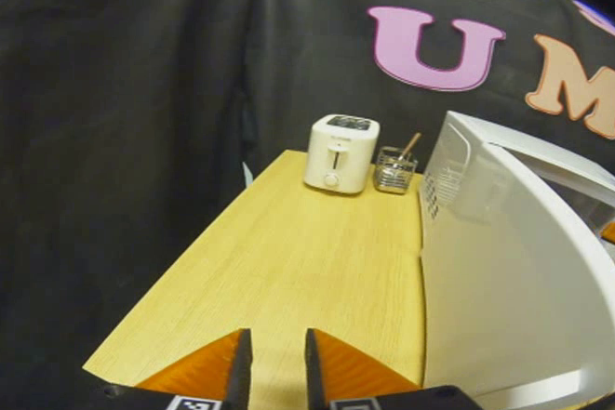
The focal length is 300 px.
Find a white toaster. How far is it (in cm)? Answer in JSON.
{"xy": [342, 140], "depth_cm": 50.8}
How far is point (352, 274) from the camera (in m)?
0.409
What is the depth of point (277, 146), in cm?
77.5
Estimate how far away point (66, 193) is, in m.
0.360
